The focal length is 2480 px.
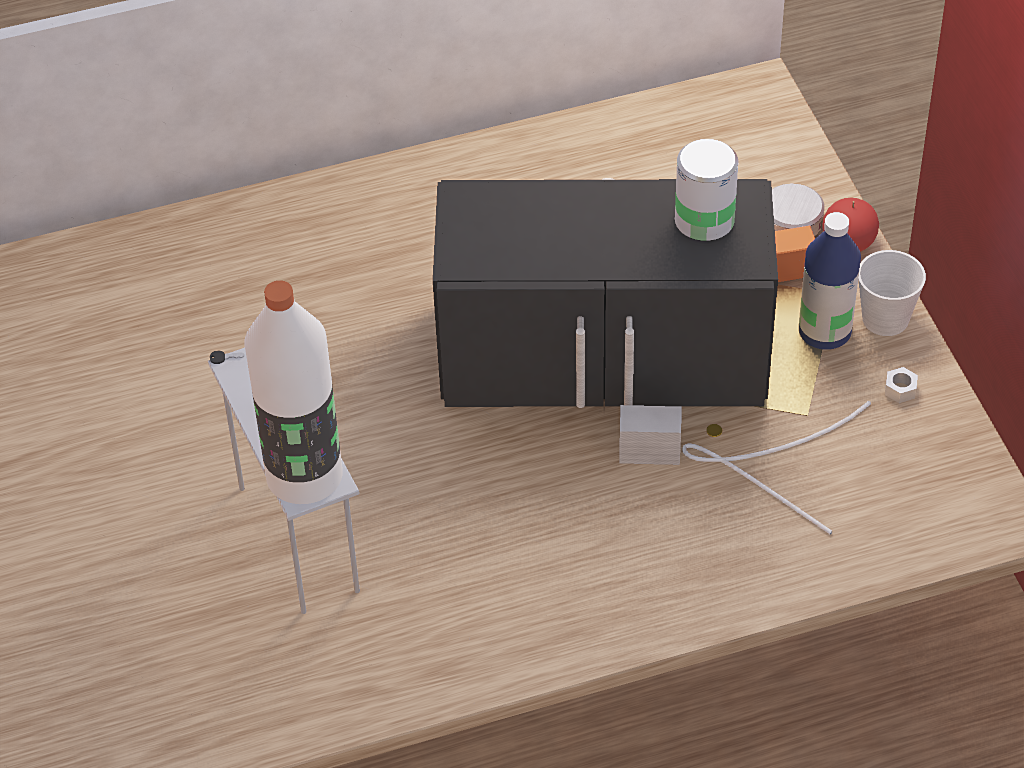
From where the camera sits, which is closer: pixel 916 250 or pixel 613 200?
pixel 613 200

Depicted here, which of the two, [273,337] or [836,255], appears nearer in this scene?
[273,337]

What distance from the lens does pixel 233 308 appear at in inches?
130.37

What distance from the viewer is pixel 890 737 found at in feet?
12.35

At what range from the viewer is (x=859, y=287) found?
10.561 ft

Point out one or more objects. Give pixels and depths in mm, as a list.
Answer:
- can (797, 207): 3359 mm

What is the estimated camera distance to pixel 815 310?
3.19 meters

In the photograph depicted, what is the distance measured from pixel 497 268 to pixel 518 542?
13.28 inches

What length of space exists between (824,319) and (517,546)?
508mm

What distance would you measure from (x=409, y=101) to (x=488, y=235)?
0.47 m

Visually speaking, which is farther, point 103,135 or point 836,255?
point 103,135

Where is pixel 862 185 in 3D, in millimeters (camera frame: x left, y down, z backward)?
(-638, -361, -4519)

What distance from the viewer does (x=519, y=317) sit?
10.016 feet

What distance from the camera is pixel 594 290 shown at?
118.62 inches

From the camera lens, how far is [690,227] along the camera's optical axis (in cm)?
304.3

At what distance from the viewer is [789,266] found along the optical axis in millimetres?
3296

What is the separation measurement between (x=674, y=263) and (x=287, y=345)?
0.61 metres

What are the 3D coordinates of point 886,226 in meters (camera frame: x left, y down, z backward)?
(-0.671, -0.282, -4.451)
